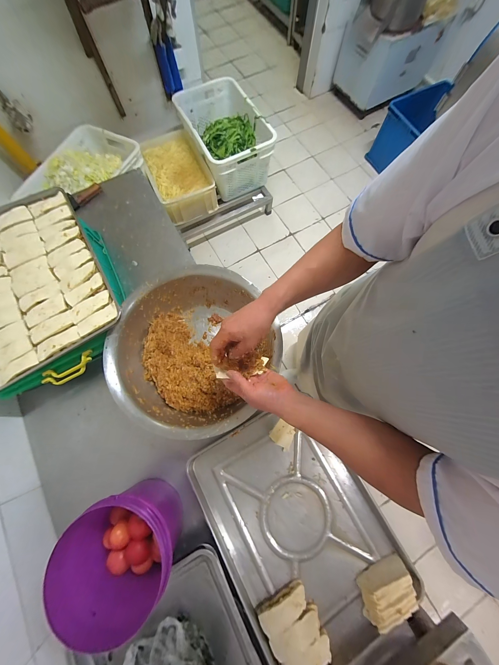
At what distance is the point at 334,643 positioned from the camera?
0.51m

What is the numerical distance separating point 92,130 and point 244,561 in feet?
7.26

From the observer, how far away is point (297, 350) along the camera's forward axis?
1.44 meters

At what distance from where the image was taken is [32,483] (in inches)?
23.05

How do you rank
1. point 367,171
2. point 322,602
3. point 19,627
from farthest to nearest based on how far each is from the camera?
point 367,171, point 322,602, point 19,627

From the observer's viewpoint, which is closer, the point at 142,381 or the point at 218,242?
the point at 142,381

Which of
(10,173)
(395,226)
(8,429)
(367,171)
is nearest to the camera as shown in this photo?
(395,226)

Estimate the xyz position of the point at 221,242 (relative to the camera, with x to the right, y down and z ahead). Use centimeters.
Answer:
(-21.3, -70.1, 168.5)

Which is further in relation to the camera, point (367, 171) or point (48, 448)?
point (367, 171)

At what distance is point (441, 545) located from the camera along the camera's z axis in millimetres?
292

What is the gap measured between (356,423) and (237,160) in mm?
1547

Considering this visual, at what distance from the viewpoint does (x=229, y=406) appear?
2.023 ft

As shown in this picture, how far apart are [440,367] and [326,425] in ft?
0.73

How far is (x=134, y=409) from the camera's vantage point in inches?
21.67

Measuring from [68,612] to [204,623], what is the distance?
301 millimetres

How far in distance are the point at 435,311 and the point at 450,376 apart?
70 millimetres

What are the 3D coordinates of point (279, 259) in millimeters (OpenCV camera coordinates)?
(228, -548, 1636)

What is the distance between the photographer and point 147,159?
1.50 metres

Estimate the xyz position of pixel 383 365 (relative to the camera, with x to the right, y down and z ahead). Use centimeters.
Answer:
(19.5, 4.8, 31.6)

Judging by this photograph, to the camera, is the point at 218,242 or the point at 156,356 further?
the point at 218,242

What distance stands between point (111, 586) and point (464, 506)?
696 millimetres

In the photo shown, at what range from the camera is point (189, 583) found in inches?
21.19

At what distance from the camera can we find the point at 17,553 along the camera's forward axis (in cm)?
50.0
